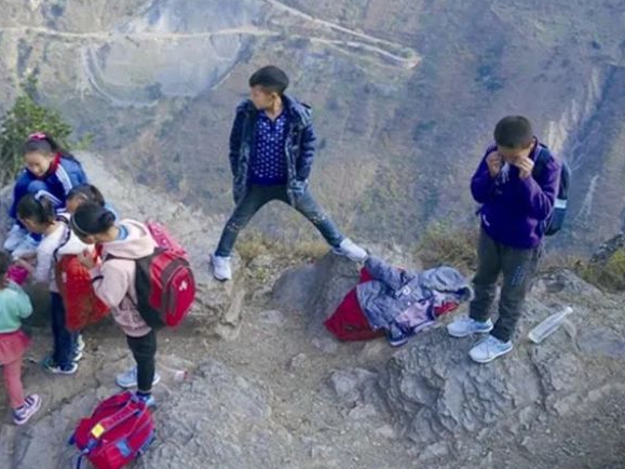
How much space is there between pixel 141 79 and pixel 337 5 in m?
15.6

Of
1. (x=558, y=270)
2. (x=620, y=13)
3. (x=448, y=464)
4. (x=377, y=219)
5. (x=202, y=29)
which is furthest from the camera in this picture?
(x=202, y=29)

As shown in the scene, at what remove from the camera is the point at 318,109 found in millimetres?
47505

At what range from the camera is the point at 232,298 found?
5896mm

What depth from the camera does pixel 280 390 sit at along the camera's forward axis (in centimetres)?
545

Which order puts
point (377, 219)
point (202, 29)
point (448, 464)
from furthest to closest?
point (202, 29), point (377, 219), point (448, 464)

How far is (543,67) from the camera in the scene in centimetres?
4718

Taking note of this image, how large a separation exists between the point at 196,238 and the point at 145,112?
44.0 m

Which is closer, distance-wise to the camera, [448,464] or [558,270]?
[448,464]

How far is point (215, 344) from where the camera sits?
5.72m

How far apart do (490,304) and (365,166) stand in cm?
3779

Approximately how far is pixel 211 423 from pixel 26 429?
3.78 ft

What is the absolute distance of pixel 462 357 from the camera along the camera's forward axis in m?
5.24

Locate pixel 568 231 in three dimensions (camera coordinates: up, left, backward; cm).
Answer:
(16, -1103, -3560)

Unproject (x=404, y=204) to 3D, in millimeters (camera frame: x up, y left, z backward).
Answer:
(1516, -4557, -40171)

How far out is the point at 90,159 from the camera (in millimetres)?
8455

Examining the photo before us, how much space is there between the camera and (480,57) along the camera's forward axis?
49.3 metres

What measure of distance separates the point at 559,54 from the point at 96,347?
4667 centimetres

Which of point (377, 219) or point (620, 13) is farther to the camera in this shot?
point (620, 13)

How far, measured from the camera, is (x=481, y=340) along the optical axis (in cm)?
521

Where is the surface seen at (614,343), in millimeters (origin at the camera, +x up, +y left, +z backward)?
(-711, -1980, -5482)

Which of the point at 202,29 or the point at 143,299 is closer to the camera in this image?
the point at 143,299

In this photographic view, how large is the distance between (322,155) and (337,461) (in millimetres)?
39295
